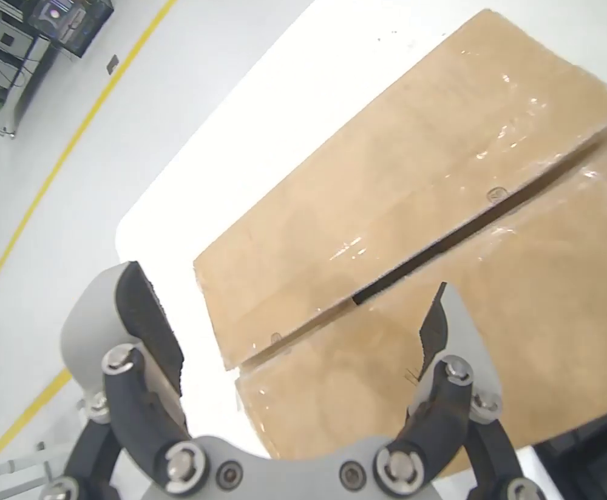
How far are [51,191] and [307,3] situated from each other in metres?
2.188

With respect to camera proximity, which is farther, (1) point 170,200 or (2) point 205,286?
(1) point 170,200

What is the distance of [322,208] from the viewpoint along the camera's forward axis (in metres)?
0.221

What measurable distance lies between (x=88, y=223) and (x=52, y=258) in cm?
50.1

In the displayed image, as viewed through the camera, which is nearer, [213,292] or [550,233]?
[550,233]

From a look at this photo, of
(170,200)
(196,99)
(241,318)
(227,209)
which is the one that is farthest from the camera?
(196,99)

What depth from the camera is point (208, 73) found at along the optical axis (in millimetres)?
1505

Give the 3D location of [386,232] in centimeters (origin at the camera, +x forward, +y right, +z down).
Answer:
(19.1, 5.4, -1.1)

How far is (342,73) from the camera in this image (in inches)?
16.89

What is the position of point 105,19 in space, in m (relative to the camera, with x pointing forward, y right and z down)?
(2.071, -1.454, -1.712)

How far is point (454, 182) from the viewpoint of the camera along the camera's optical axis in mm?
176

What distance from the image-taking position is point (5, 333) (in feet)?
7.204

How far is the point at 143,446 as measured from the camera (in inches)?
2.36

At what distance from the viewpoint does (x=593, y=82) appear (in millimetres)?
153

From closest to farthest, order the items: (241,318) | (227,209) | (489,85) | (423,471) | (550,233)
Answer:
(423,471)
(550,233)
(489,85)
(241,318)
(227,209)

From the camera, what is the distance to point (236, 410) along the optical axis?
428mm

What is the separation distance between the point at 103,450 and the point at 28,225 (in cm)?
309.0

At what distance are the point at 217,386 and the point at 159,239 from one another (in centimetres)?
30.3

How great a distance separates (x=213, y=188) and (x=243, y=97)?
163mm

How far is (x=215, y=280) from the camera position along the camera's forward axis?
265mm

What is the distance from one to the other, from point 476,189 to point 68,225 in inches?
97.15

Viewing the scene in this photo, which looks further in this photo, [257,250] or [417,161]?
[257,250]

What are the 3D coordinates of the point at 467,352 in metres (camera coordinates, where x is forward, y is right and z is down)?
(0.089, 0.051, 0.032)
